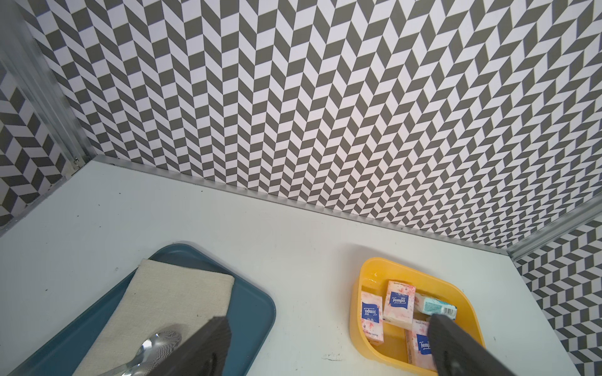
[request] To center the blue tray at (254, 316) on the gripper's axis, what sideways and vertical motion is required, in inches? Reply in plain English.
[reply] To center the blue tray at (254, 316) on the tool axis, the gripper moves 4.0 inches to the left and 9.3 inches down.
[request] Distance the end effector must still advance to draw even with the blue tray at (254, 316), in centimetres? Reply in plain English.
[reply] The gripper's remaining advance to be level with the blue tray at (254, 316) is 16.5 centimetres.
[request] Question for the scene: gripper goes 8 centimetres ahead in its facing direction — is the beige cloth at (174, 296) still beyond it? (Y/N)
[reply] Y
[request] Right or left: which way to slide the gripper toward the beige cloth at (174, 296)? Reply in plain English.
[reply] With respect to the fingers, the beige cloth at (174, 296) is located on the left.
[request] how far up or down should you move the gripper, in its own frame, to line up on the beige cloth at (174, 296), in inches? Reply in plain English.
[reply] The up/down move of the end effector in its own frame that lines it up with the beige cloth at (174, 296) is 7.3 inches down.
